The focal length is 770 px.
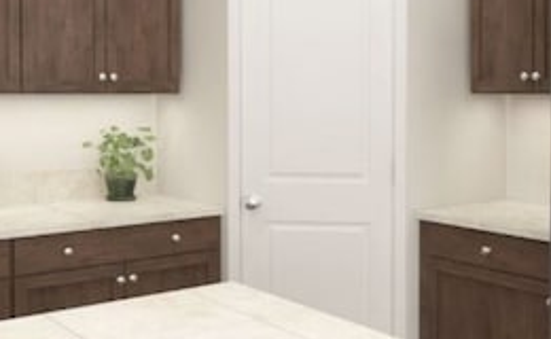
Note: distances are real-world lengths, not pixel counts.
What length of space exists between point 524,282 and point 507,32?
1088mm

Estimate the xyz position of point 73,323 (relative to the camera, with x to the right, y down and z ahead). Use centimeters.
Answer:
(-43, 32, 161)

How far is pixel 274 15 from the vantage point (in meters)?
3.37

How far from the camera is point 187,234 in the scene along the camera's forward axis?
3344 mm

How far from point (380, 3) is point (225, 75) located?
728mm

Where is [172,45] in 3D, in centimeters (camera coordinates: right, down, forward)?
(-49, -59, 364)

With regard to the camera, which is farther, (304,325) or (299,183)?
(299,183)

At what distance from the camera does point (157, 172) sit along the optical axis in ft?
12.8

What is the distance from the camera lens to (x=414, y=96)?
11.1 feet

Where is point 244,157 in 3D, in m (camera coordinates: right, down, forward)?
(-0.14, -0.05, 3.41)

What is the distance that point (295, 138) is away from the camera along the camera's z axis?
340 centimetres

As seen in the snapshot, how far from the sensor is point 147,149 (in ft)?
12.1

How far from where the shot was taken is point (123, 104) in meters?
3.82

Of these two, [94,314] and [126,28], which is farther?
[126,28]

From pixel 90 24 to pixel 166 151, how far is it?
2.64ft

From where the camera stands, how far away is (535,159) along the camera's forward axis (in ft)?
12.3

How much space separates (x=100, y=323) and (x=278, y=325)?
374 millimetres

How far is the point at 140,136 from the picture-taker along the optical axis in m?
3.85

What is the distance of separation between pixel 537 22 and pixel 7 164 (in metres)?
2.39

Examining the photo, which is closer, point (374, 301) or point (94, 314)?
point (94, 314)

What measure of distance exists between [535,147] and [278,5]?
1.40 m
